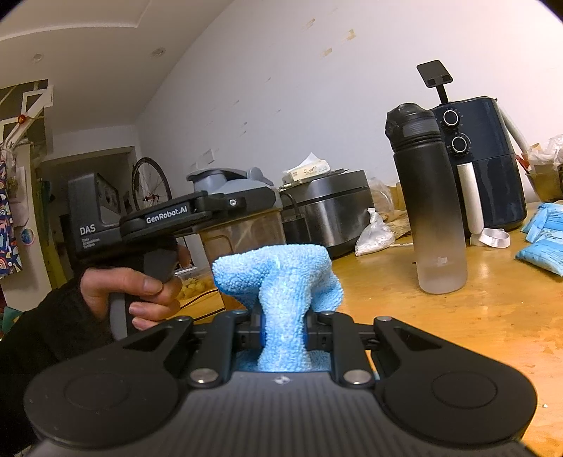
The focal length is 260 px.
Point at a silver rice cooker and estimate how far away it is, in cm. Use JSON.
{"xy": [325, 208], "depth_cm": 63.1}
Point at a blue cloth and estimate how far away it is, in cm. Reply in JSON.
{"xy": [292, 278], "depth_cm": 10.6}
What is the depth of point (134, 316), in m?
0.216
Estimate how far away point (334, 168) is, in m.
1.143
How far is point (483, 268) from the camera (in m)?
0.309
